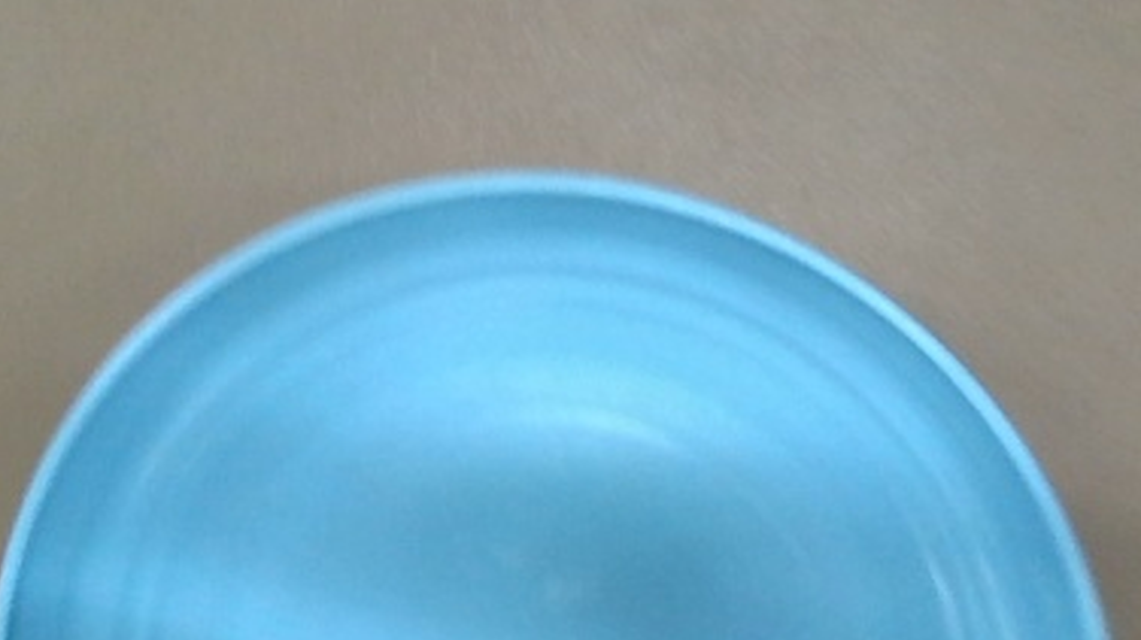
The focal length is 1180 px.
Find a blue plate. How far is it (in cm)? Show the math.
Position in the image: (517, 520)
Edges: (1, 593), (1102, 633)
Span in pixels = √((1102 − 1)² + (633 − 593)²) = 1102 px
Real span ≈ 18.8 cm
Distance = focal length × real span / span in pixels = 1180 × 18.8 / 1102 = 20.1 cm
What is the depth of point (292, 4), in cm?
21.8
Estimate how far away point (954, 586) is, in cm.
20.3
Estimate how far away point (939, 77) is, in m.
0.208
